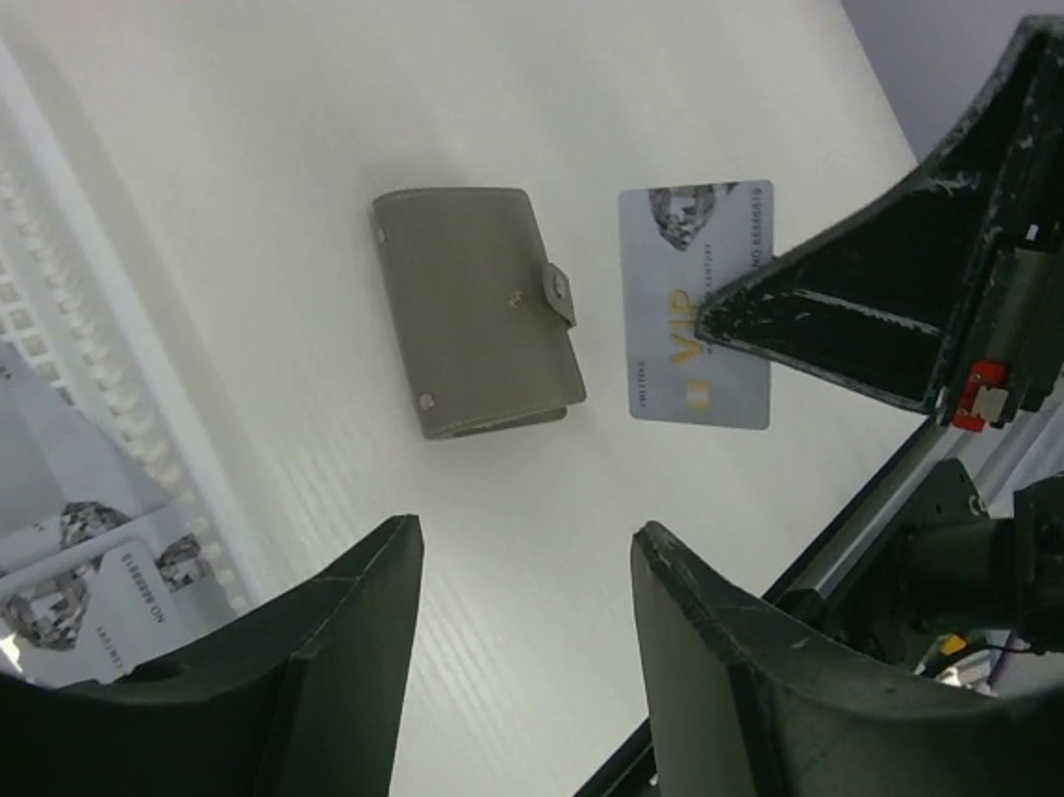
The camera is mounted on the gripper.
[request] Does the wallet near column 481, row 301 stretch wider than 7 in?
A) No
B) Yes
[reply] A
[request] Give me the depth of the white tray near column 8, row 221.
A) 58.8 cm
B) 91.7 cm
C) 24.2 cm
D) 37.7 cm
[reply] C
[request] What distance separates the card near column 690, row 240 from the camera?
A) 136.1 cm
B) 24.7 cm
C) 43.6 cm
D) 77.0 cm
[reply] B
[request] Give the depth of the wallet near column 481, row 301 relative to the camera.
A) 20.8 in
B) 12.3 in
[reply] B
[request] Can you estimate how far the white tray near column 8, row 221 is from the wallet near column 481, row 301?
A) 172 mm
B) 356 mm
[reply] A
